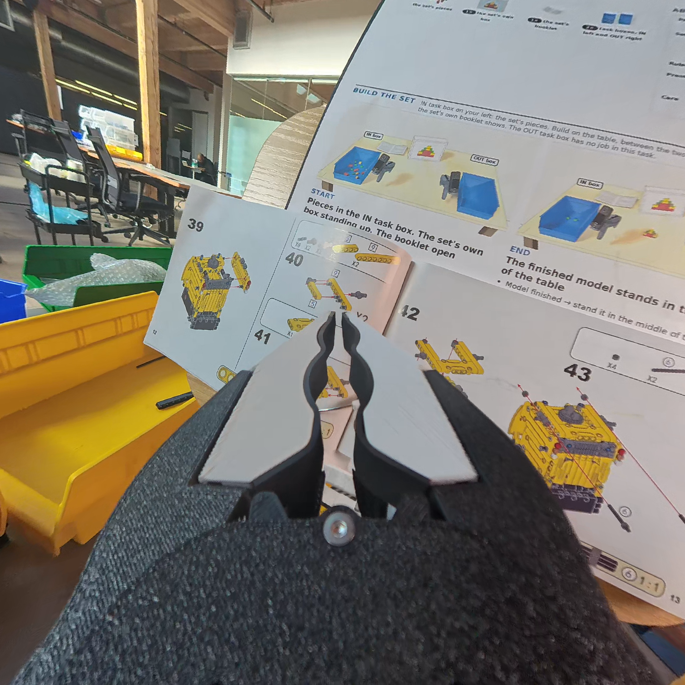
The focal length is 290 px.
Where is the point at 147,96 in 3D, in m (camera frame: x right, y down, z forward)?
(-2.717, -3.433, 4.004)

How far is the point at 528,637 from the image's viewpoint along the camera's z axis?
40mm

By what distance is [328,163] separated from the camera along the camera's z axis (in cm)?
19.9

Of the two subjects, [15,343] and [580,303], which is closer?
[580,303]

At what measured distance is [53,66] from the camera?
476.4 cm

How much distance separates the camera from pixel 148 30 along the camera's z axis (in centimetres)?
363.6

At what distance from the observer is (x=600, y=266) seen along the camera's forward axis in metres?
0.159

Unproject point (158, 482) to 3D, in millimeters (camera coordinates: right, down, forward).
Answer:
(-40, 31, 63)

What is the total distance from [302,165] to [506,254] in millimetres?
148

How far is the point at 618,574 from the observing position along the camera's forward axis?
143mm

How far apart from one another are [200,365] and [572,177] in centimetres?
26.2

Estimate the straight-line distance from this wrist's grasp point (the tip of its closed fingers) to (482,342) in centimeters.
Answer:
8.3

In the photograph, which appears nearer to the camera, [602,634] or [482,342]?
[602,634]

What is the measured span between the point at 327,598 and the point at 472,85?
0.887ft

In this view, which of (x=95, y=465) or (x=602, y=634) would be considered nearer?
(x=602, y=634)

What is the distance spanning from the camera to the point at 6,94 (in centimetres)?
464.0

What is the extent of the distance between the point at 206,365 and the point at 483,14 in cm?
31.2

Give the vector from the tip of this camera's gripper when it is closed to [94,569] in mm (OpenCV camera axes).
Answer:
(-43, 54, -103)

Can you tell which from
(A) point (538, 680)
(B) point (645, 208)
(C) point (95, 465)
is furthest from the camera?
(C) point (95, 465)

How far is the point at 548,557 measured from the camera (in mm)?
52

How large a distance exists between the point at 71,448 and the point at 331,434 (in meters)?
0.312

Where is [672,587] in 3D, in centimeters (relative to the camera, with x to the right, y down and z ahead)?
(15.8, 11.7, 13.8)

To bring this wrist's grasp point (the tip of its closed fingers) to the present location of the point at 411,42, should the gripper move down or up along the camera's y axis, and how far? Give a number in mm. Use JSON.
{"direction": "up", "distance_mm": 199}

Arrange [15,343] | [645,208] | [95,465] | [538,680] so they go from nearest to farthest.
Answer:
1. [538,680]
2. [645,208]
3. [95,465]
4. [15,343]

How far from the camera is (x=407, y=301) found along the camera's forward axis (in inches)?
6.89

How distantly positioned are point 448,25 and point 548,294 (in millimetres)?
204

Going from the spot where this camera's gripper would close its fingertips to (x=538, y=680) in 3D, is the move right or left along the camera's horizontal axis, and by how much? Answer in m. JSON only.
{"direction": "right", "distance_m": 0.025}
